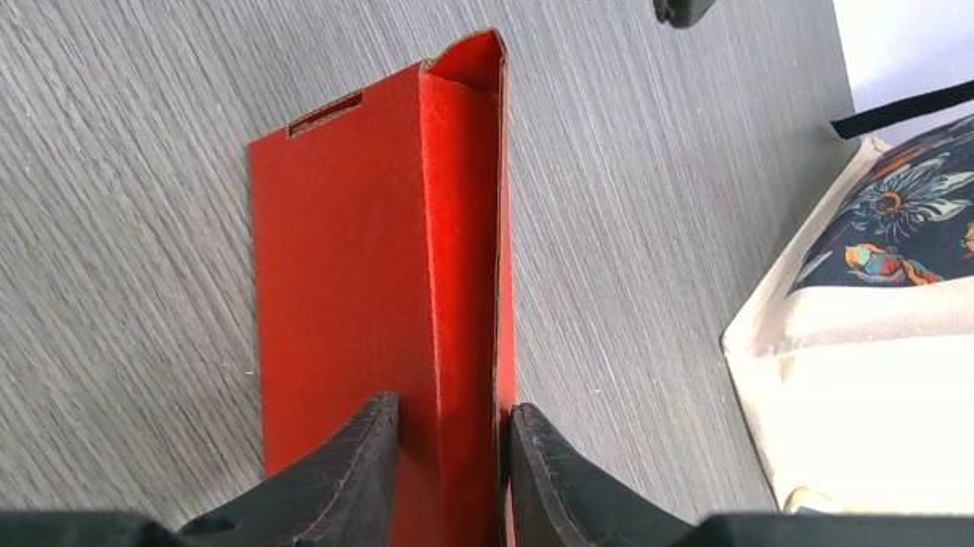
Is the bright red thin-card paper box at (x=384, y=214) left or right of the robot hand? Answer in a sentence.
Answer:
In the photo, the bright red thin-card paper box at (x=384, y=214) is found to the left of the gripper.
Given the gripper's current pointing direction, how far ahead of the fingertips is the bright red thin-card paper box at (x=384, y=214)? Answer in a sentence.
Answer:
The bright red thin-card paper box at (x=384, y=214) lies ahead of the gripper tips, along the gripper axis, by 3.5 centimetres.
